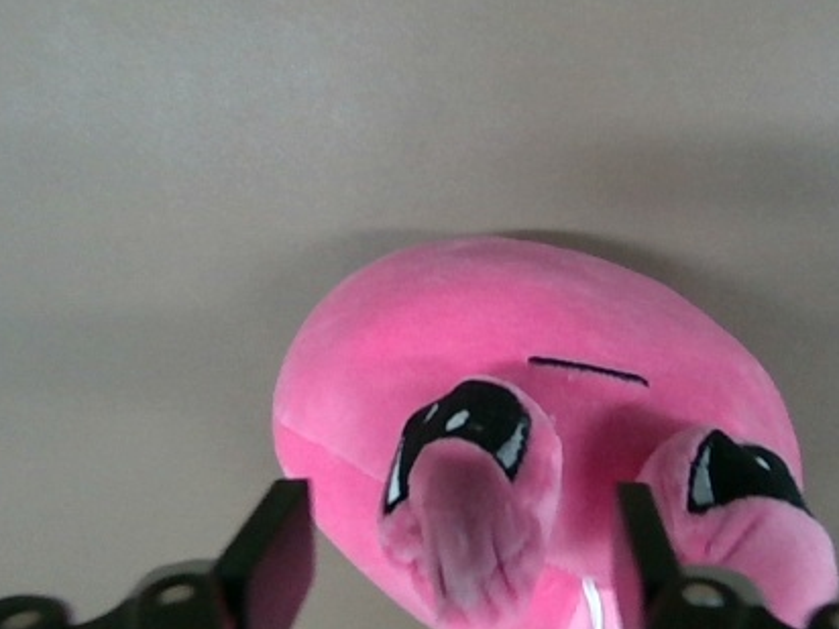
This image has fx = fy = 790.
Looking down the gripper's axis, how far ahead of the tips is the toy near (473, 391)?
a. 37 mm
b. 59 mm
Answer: a. 37 mm
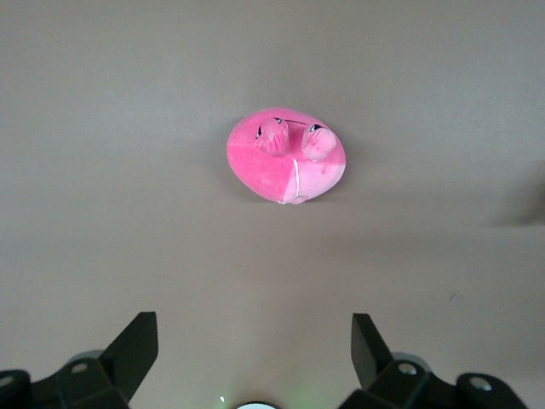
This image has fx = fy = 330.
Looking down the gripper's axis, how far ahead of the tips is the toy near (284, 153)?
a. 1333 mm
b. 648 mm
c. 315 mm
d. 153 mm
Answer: c. 315 mm
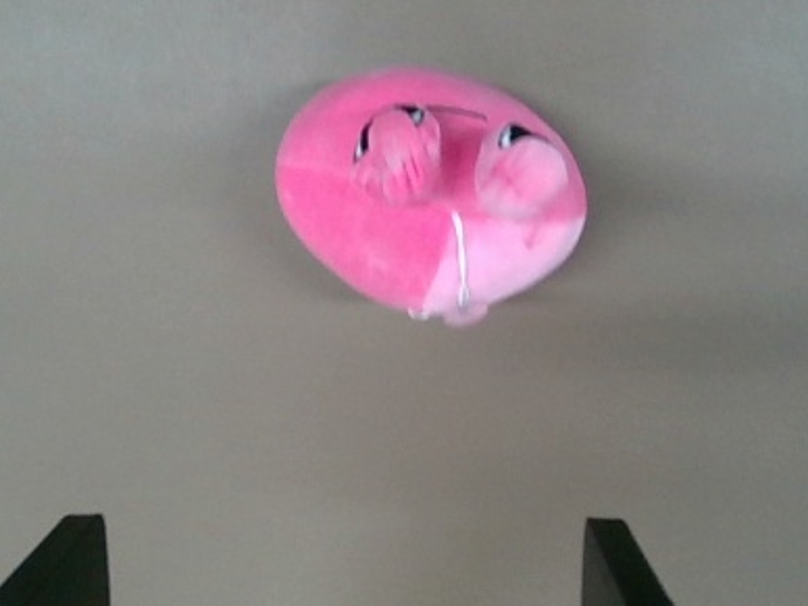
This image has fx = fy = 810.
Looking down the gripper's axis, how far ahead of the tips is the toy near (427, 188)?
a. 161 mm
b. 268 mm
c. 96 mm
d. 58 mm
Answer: b. 268 mm
